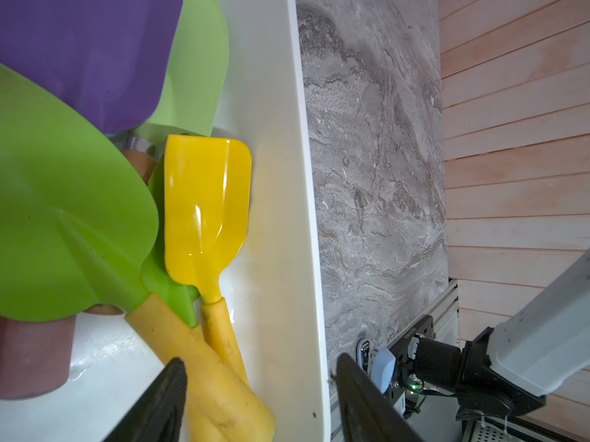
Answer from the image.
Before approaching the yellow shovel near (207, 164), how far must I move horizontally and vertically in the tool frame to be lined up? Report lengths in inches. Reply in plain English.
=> The in-plane displacement from the gripper axis to the yellow shovel near (207, 164) amounts to 1.3 in left and 2.0 in up.
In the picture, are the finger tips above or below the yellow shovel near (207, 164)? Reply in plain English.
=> The finger tips appear below the yellow shovel near (207, 164) in the picture.
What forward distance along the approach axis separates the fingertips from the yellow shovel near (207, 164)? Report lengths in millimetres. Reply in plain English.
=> Measured along the approach axis, the fingertips are short of the yellow shovel near (207, 164) by 86 mm.
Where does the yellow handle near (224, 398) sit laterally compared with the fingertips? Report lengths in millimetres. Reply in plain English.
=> Centering the tool tip on the yellow handle near (224, 398) calls for a sideways translation of 16 mm left.
